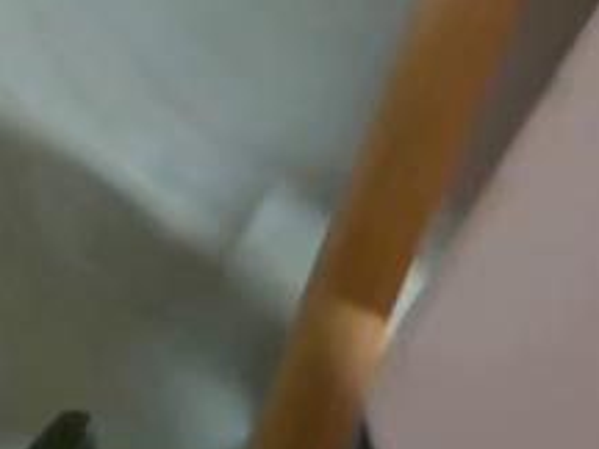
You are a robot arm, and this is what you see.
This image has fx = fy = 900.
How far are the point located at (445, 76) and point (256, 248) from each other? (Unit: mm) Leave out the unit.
28
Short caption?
Blurry close-up, mostly muted tones
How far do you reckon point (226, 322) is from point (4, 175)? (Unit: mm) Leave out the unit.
30
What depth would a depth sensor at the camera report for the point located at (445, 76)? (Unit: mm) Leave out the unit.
87
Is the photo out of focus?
Yes, the whole photo is quite blurry.
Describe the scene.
A blurry orange-brown bar, possibly wooden, runs diagonally from the top right down to the bottom. A smooth pinkish-grey surface fills the right side, and behind the bar are grey and whitish areas with soft shadows. A small dark shape shows at the bottom left edge.
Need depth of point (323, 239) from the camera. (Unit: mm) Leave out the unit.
100
